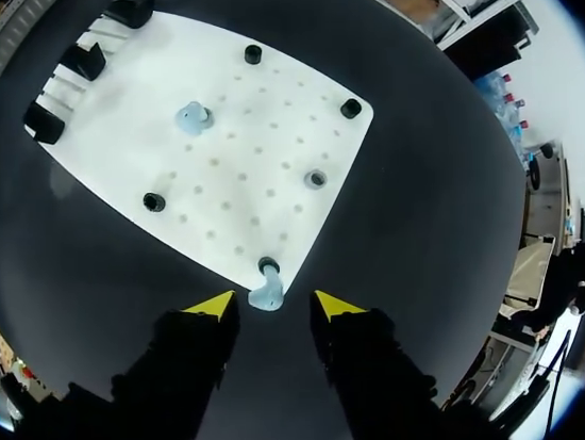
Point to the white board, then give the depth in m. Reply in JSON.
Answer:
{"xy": [266, 146], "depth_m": 0.136}

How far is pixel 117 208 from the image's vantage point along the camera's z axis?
0.12 metres

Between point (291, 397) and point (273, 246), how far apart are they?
0.469ft

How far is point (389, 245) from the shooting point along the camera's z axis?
164 mm

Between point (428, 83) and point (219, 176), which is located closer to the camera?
point (219, 176)

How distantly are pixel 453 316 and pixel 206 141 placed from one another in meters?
0.30

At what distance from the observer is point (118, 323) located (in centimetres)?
12.2

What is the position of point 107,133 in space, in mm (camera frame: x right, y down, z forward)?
(-129, -60, 110)

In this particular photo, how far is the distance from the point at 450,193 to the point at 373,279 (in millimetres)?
117

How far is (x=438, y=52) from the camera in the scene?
0.18 metres

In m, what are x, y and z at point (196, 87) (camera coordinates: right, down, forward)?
(-0.064, -0.089, 0.123)

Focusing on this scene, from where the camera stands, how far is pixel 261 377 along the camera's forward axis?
14.7cm

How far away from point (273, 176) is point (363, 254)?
0.09m

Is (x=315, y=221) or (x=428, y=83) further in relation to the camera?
(x=428, y=83)

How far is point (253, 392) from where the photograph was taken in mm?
146

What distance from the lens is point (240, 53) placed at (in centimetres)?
12.8

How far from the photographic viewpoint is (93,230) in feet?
0.38
